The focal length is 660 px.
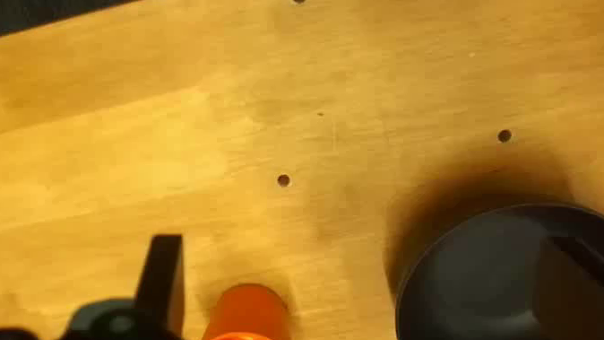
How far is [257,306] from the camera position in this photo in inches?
19.35

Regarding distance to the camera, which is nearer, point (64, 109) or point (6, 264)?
point (64, 109)

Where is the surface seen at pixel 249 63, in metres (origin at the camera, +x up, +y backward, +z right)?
(0.075, -0.461, -0.037)

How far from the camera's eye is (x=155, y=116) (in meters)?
0.475

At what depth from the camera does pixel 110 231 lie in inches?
19.97

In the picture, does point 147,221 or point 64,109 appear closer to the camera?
point 64,109

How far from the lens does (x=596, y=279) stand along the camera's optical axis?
5.55 inches

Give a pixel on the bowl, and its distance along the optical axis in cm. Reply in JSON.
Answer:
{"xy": [461, 303], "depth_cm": 53.0}

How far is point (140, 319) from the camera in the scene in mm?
113

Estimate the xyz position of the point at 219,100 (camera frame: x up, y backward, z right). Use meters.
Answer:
(0.050, -0.470, -0.060)

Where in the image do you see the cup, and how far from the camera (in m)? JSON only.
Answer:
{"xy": [252, 311], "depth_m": 0.480}

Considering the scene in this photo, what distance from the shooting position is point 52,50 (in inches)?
18.03

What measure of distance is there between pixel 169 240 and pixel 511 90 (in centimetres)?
37.3

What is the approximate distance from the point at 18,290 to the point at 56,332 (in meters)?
0.049

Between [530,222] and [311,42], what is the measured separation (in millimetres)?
211

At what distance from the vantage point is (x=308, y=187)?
0.495 meters

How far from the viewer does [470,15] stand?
45.2 cm

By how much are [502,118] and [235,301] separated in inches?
9.26

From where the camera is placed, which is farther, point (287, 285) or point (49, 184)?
point (287, 285)
